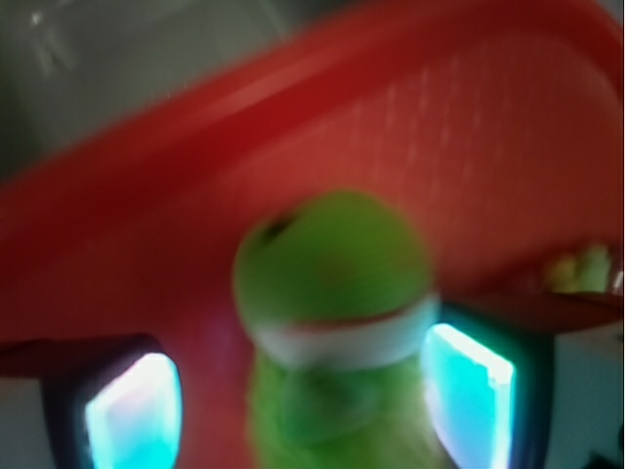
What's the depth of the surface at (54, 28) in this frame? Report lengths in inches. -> 4.3 in
